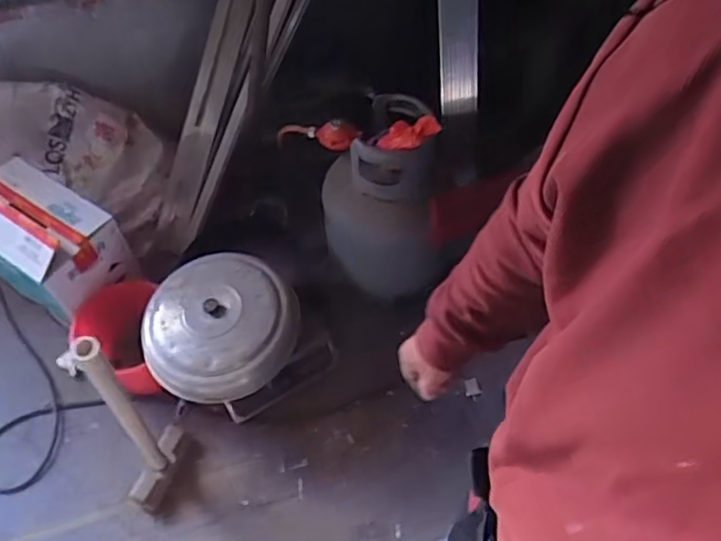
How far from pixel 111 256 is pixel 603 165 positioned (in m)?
1.360

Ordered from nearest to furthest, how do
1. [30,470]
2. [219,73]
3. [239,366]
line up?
[239,366], [30,470], [219,73]

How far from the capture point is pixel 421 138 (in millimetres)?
1278

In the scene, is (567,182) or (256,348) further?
(256,348)

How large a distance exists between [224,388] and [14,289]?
0.738 metres

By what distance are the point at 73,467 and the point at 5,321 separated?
0.426m

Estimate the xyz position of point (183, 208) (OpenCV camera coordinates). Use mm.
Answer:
(-488, -171, 1736)

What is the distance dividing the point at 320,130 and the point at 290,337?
1.551 ft

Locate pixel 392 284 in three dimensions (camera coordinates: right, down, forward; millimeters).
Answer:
(80, 34, 1574)

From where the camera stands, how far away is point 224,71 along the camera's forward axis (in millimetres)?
1613

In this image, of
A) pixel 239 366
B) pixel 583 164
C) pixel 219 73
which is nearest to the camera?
pixel 583 164

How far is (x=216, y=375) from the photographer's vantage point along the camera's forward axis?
1268 millimetres

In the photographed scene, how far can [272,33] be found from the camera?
5.215 ft

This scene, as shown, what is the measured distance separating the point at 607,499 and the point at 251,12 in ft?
4.868

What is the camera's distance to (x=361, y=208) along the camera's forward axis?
4.617 feet

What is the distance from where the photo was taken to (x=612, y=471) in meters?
0.306

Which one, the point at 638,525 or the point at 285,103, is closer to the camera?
the point at 638,525

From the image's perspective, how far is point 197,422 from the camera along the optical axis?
1.447 metres

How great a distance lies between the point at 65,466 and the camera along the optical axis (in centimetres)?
143.2

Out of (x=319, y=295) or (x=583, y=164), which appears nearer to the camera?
(x=583, y=164)

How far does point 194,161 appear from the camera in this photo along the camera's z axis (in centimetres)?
171.3

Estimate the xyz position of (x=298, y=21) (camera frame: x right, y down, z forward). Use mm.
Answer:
(-147, -588, 1488)

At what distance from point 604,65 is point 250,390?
1.098 meters
